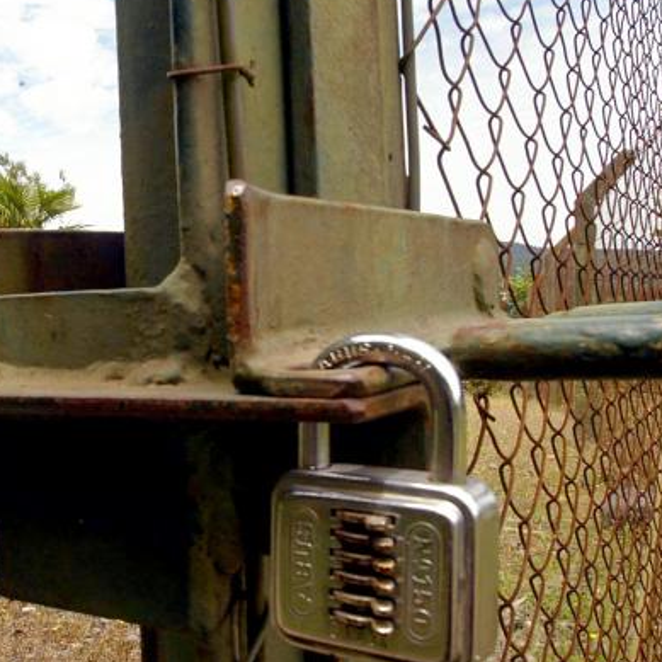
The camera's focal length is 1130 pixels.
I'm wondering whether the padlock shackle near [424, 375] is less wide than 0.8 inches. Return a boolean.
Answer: false
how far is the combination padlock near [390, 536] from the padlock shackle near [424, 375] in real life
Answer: 1.6 inches
